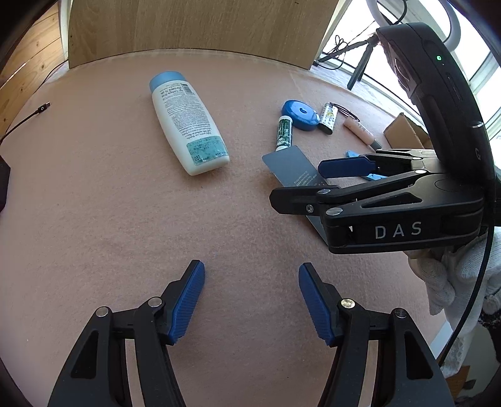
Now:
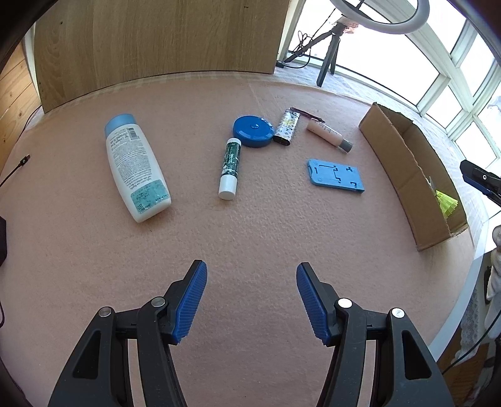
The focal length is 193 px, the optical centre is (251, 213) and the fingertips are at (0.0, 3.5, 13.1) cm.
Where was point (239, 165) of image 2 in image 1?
[292, 141]
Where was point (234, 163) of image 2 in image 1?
[289, 137]
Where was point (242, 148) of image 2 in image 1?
[292, 128]
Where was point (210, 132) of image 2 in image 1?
[260, 108]
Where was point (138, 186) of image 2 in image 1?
[197, 137]
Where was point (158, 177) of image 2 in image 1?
[217, 133]
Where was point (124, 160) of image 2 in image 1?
[179, 110]
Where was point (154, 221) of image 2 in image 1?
[206, 178]
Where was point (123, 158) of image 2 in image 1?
[178, 108]
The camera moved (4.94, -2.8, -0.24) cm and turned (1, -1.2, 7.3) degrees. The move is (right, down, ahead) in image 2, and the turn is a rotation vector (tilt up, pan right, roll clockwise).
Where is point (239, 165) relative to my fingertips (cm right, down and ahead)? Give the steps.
Same point in image 1: (292, 141)
Lens distortion: small
Without the rotation = (292, 141) rotated by (-1, 1.2, -7.3) degrees = (287, 140)
Disparity in x = 287 − 239 = 48 px
Pixels from centre = 287 − 251 = 36 px
Depth = (focal length × move right − pixels from centre × move ahead) / disparity = (193 × 4.94 − 36 × (-0.24)) / 48 = (953.42 − (-8.64)) / 48 = 962.06 / 48 = 20.0 cm
Right of the camera = (x − centre x) × depth / focal length = (239 − 251) × 20.0 / 193 = -1.2 cm
Down from the camera = (y − centre y) × depth / focal length = (165 − 213) × 20.0 / 193 = -5.0 cm
Offset = (right, down, depth) − fingertips = (-1.2, -5.0, 20.0) − (0.0, 3.5, 13.1) = (-1.2, -8.5, 6.9) cm
If I closed now, would that point be between the fingertips? no
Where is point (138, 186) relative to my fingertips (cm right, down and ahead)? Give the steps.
Same point in image 1: (197, 137)
Lens distortion: too large to triangulate
Depth ≈ 14.3 cm
Right of the camera ≈ -9.6 cm
Down from the camera ≈ -2.3 cm
Offset = (right, down, depth) − fingertips = (-9.6, -2.3, 14.3) − (0.0, 3.5, 13.1) = (-9.6, -5.8, 1.2) cm
If I closed now, would that point be between the fingertips? no
